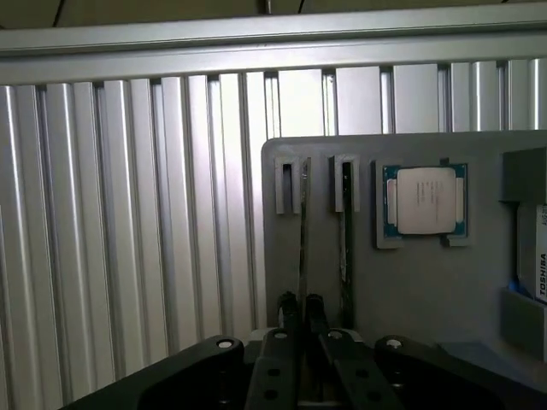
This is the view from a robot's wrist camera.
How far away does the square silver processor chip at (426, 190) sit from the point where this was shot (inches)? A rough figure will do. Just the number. 8
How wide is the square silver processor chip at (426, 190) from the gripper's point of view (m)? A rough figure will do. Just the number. 0.04
